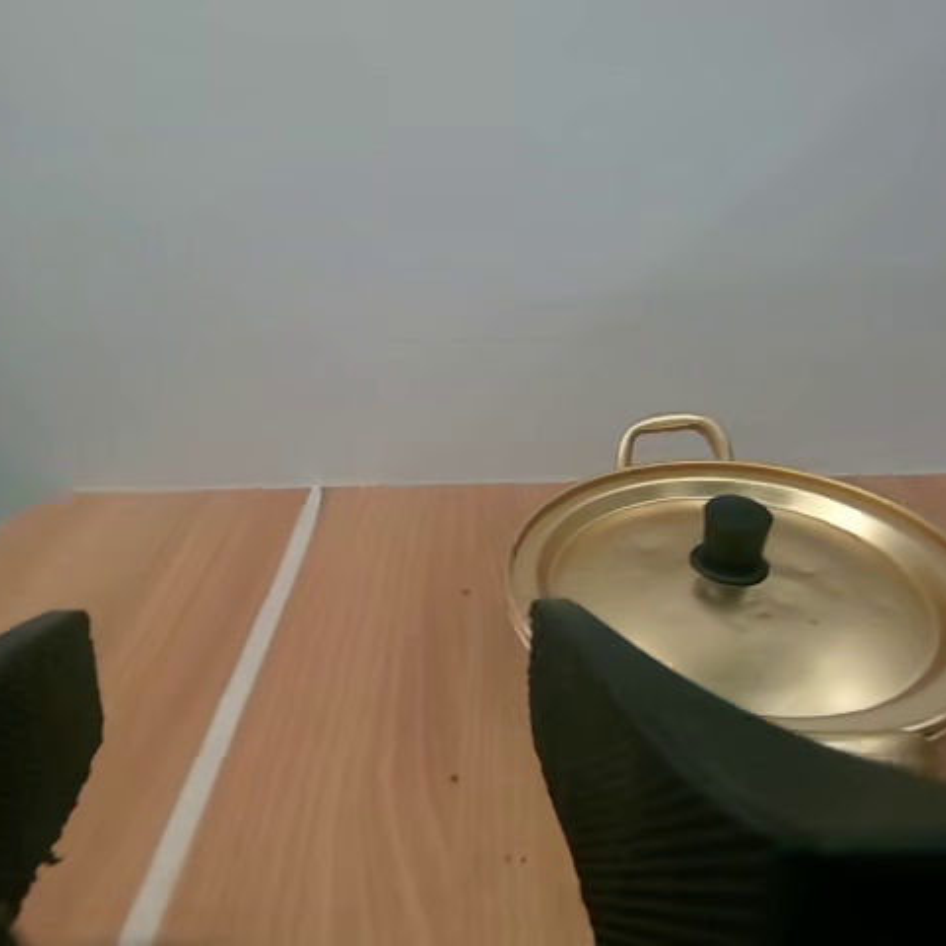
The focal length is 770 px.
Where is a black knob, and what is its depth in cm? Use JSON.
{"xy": [728, 556], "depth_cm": 27.8}
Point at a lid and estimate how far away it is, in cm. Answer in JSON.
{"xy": [789, 590], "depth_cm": 27.5}
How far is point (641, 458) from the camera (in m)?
0.492
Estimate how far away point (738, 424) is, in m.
0.473
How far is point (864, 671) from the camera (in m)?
0.243
